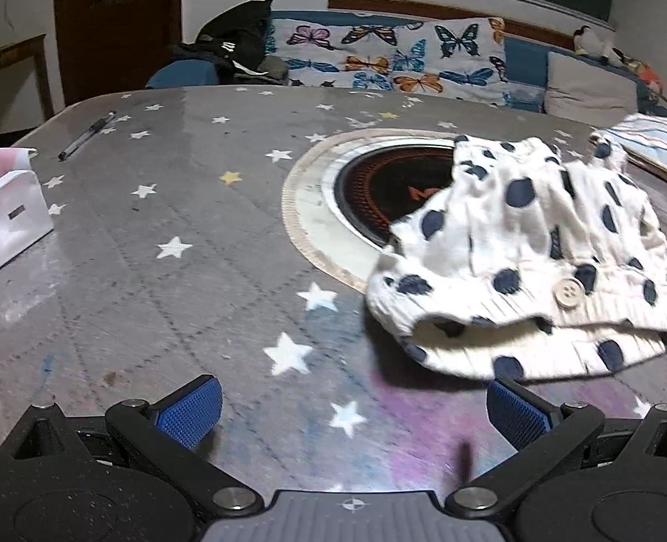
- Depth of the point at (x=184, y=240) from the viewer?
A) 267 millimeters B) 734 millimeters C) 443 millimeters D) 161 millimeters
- A
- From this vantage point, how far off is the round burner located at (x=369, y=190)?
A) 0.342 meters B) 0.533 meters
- A
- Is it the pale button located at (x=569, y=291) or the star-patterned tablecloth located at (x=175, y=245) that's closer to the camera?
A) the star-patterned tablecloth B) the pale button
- B
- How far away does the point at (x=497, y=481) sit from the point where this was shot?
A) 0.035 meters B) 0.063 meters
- B
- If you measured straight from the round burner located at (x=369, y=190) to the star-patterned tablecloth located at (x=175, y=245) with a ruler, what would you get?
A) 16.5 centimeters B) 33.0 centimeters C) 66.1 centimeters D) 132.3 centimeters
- A
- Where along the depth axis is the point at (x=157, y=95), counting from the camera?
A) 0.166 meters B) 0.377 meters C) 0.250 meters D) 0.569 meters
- D
